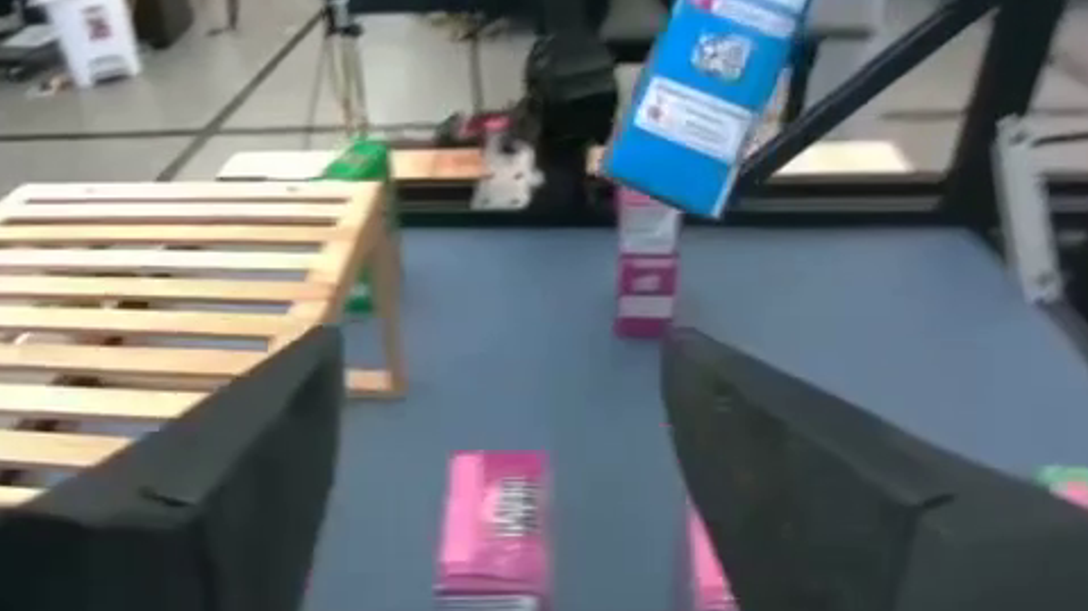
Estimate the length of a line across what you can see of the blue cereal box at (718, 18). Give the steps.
Real span ≈ 3.9 cm
Edge pixels: (678, 1), (788, 49)
Span in pixels = √((788 - 678)² + (49 - 1)²) = 120 px
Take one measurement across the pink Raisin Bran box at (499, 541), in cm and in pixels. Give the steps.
Real span ≈ 4.0 cm
Edge pixels: (444, 541), (546, 541)
Span in pixels = 546 - 444 = 102 px
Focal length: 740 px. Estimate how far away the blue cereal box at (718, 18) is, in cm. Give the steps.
Distance = focal length · real span / span in pixels = 740 · 3.9 / 120 = 24.1 cm
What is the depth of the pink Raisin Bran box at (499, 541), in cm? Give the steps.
Distance = focal length · real span / span in pixels = 740 · 4.0 / 102 = 29.0 cm
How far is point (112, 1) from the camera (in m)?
3.739
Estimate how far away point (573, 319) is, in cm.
59.6
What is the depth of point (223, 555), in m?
0.063
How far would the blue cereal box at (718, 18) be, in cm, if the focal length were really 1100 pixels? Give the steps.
Distance = focal length · real span / span in pixels = 1100 · 3.9 / 120 = 35.8 cm
